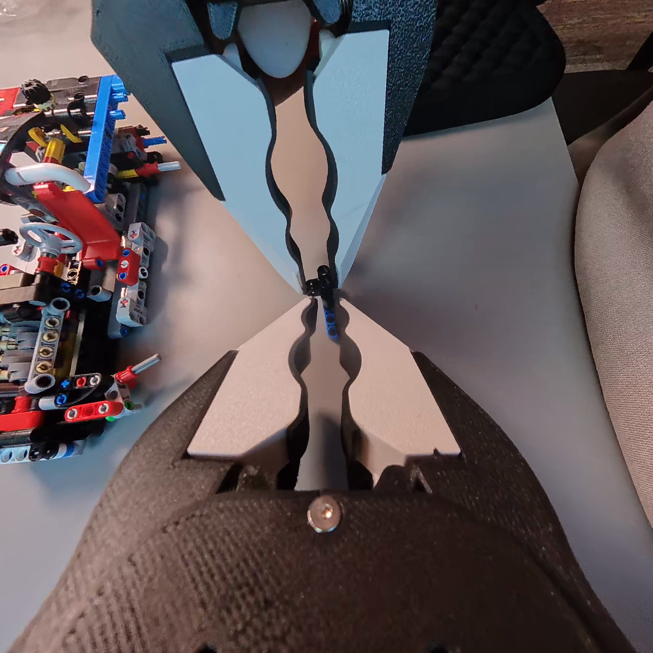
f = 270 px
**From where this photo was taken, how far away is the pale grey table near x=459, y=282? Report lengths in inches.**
About 6.8 in from the camera.

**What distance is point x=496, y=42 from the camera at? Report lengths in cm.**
Somewhere near 20.5 cm.

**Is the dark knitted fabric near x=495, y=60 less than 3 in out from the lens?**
Nope

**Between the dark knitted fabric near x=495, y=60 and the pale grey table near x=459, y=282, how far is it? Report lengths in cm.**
About 17.3 cm apart.

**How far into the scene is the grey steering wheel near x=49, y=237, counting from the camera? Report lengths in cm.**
That's 14.0 cm.

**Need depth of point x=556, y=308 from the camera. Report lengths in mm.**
Roughly 162 mm from the viewpoint.

